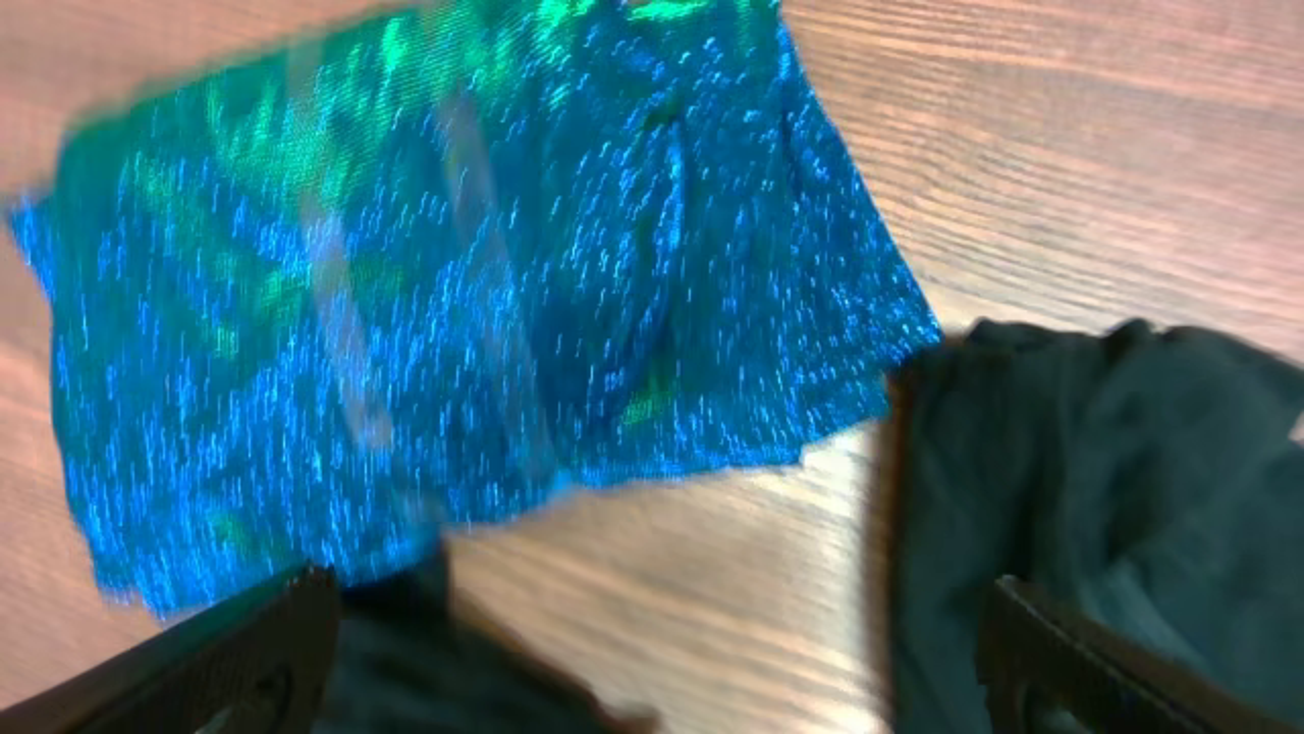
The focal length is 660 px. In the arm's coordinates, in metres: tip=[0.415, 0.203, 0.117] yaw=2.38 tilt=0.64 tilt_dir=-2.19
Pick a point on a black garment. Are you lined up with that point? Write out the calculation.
Black garment: pixel (1103, 469)
Spot straight below the gripper: (692, 541)
Error right in the picture ≈ 0.096 m
Error up in the picture ≈ 0.021 m
Picture right, in the arm's axes = (cos(yaw), sin(yaw)) = (cos(2.38), sin(2.38)) = (-0.724, 0.690)
Picture up, in the arm's axes = (-sin(yaw), cos(yaw)) = (-0.690, -0.724)
Move = error right × picture right + error up × picture up = 0.096 × (-0.724, 0.690) + 0.021 × (-0.690, -0.724) = (-0.084, 0.051) m
Goal = tip + move = (0.415, 0.203) + (-0.084, 0.051) = (0.331, 0.254) m
Length of the move = √((-0.084)² + 0.051²) = 0.098 m
Lined up (within 0.02 m)? 0.098 ≥ 0.02, so no
